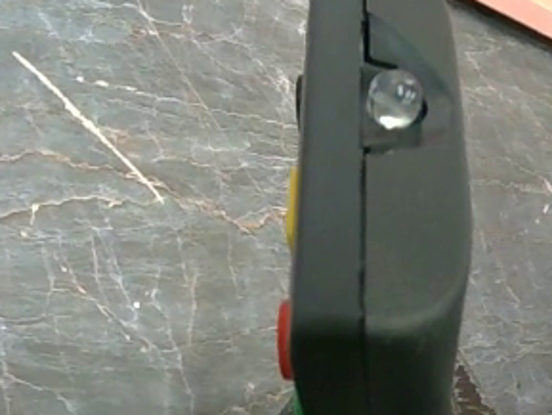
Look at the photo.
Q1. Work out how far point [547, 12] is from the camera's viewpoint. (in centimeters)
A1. 41.4 cm

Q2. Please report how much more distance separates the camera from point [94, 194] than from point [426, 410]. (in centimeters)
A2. 17.8 cm

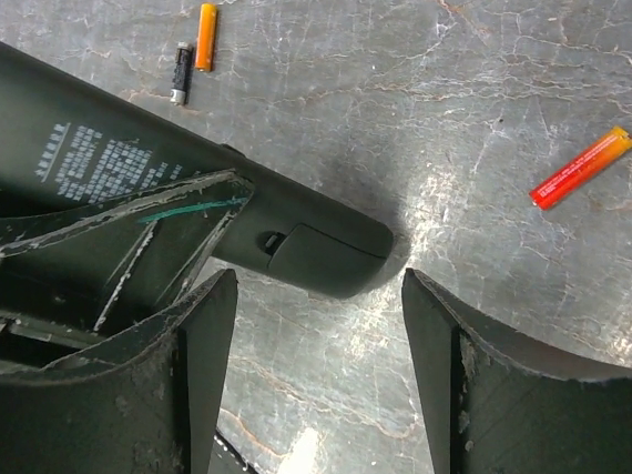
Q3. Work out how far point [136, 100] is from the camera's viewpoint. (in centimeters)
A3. 33.6 cm

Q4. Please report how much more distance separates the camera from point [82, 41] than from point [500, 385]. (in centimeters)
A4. 30.4 cm

